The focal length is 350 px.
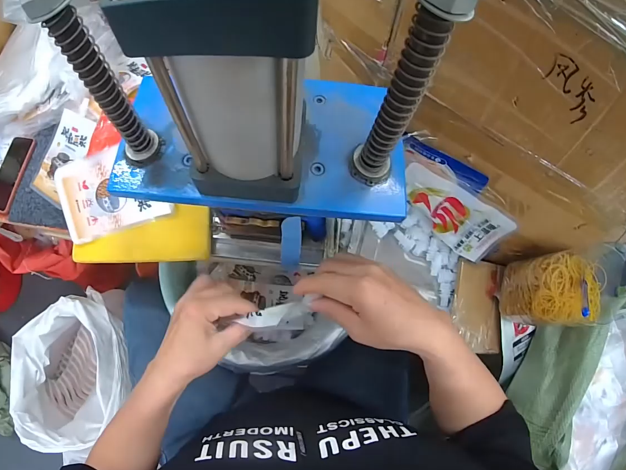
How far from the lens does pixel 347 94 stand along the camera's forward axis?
27.8 centimetres

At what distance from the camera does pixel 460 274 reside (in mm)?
446

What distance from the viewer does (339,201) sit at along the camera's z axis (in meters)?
0.250

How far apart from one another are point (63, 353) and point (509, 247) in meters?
1.214

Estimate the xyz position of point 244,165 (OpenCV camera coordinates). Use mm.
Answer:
(-42, -43, 205)

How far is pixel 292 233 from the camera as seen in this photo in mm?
414

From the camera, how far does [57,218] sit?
449 millimetres

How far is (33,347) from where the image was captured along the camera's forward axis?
1.965 ft

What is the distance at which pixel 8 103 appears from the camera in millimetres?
434

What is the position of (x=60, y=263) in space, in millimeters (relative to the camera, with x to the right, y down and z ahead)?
(-598, 84, 662)

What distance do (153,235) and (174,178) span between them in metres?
0.229

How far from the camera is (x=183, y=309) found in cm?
30.3

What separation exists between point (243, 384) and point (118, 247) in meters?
0.310

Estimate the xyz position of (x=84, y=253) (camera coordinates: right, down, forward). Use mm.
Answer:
(-324, 33, 415)

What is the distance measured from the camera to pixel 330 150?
0.258m
